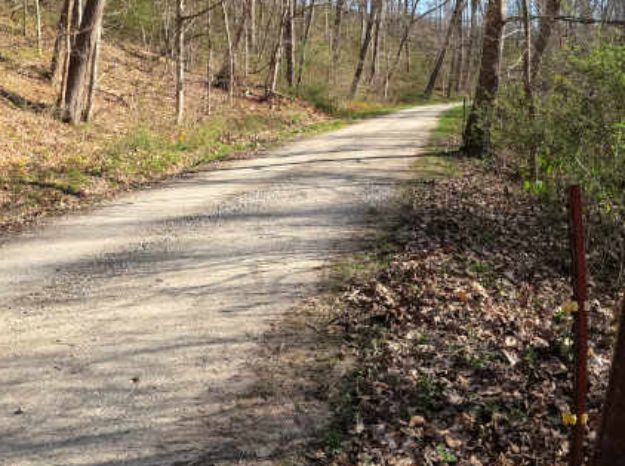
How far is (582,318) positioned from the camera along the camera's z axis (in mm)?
3458

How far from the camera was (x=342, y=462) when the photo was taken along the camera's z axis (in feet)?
14.1

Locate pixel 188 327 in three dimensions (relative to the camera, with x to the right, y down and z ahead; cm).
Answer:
(-111, 85, 619)

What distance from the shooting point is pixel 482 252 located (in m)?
8.72

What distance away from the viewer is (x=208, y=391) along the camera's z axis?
508 centimetres

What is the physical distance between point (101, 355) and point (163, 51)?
19.9 metres

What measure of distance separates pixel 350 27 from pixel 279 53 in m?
25.0

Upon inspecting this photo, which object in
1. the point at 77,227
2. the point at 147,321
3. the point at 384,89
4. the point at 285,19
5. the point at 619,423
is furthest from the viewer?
the point at 384,89

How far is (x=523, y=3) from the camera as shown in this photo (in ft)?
40.6

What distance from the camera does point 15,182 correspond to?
468 inches

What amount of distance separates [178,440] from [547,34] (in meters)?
12.0

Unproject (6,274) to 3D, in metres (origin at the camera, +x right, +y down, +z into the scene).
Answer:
(-3.54, 0.48, 7.81)

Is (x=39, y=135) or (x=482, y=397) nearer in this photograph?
(x=482, y=397)

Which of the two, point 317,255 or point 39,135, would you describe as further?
point 39,135

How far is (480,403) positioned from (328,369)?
113 cm

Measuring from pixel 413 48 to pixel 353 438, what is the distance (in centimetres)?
5642

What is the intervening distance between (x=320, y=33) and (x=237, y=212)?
37776 millimetres

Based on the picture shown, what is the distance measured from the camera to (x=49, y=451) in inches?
168

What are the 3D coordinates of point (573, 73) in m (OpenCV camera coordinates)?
(3.12, -1.92, 8.94)

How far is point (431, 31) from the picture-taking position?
59.0 m

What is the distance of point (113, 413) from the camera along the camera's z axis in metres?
4.74

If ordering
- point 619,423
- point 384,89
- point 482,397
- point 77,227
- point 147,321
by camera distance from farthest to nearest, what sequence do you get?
1. point 384,89
2. point 77,227
3. point 147,321
4. point 482,397
5. point 619,423

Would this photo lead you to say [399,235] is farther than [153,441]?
Yes
